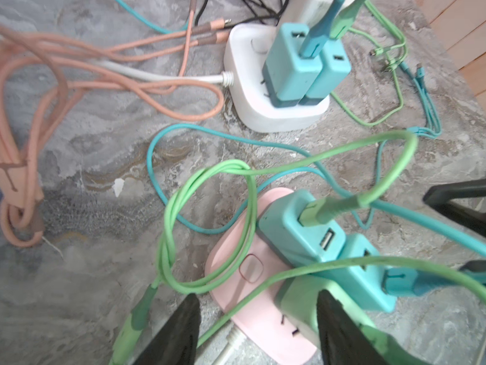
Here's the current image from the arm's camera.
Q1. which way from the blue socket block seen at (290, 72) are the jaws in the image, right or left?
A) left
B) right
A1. A) left

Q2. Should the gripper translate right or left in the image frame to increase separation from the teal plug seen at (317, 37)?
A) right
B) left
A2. B) left

